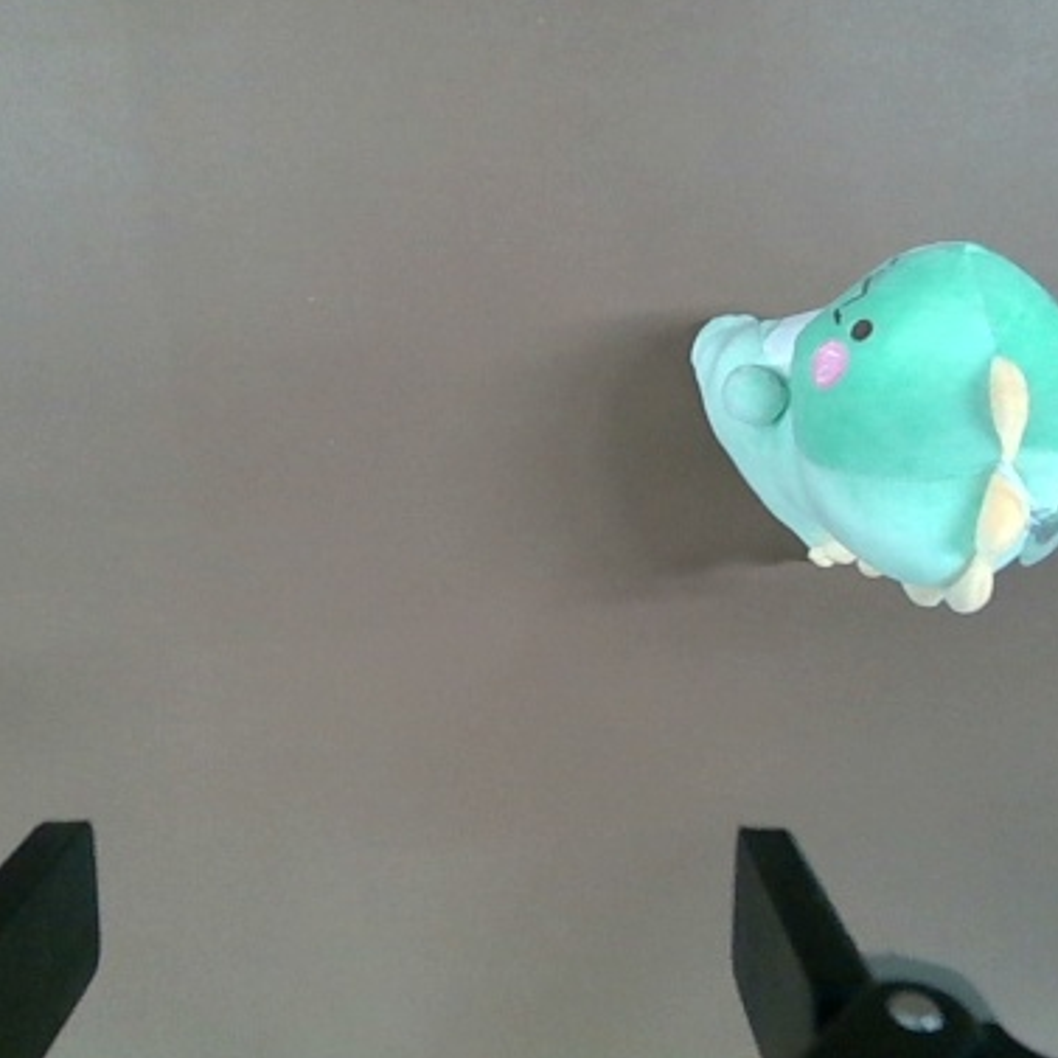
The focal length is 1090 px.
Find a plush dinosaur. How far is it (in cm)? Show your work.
Pixel: (913, 419)
Opposite edges: (859, 280), (973, 609)
Size in pixels = √((973 − 859)² + (609 − 280)²) = 348 px
Real size ≈ 12.6 cm
Distance = focal length × real size / size in pixels = 1090 × 12.6 / 348 = 39.5 cm
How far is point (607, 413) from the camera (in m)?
0.540
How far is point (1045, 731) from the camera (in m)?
0.594
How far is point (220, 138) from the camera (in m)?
0.501
